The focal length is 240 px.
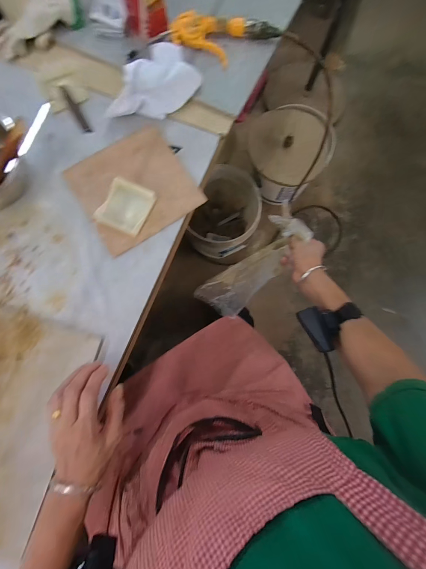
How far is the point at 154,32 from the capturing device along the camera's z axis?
1.475 ft

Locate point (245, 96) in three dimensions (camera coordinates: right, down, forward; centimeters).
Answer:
(6.0, -34.2, 44.1)

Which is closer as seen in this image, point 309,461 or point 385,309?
point 309,461

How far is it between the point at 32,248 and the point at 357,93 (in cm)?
181.8

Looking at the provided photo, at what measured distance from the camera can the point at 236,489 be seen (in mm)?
227

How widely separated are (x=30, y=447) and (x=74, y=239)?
1.016ft

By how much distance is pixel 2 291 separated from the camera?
15.08 inches

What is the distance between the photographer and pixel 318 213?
1216mm

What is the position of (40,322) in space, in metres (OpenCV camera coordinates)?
(-0.265, 0.058, 0.372)

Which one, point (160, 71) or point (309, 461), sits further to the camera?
point (160, 71)

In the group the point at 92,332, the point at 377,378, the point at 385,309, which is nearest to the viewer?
the point at 377,378

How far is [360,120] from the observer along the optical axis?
1.330 meters

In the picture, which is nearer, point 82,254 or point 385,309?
point 82,254

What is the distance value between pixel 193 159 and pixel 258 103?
125.9 centimetres

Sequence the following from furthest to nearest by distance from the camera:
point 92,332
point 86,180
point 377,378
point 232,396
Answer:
point 232,396, point 86,180, point 92,332, point 377,378

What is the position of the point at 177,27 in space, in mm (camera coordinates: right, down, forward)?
(-64, -469, 442)

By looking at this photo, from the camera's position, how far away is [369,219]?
4.137ft

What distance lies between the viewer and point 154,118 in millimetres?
434

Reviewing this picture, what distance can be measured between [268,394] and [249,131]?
2.990ft

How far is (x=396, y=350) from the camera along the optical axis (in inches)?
12.30

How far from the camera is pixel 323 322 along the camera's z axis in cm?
36.7

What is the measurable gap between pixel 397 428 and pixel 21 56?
33.07 inches

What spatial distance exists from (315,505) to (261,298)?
38.14 inches
